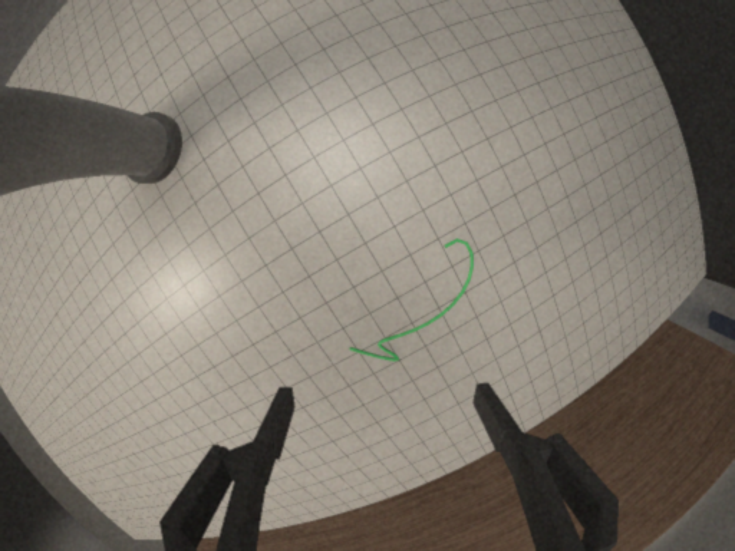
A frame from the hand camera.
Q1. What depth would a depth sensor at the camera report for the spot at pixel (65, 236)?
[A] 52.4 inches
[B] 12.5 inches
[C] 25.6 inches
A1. B

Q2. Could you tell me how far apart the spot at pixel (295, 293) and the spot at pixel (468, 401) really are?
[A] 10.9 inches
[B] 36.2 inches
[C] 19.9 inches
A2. A

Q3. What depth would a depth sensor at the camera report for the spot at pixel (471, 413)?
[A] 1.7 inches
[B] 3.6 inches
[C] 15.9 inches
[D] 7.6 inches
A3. C

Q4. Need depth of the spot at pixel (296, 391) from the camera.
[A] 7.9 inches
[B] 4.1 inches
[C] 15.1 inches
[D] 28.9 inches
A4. C

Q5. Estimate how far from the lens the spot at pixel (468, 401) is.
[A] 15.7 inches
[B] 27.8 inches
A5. A

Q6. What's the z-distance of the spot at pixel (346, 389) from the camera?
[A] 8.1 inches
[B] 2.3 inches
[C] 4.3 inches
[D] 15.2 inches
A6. D

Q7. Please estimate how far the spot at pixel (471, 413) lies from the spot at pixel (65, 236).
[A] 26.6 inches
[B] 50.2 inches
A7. A

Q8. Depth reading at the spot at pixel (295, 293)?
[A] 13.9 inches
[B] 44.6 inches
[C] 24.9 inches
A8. A

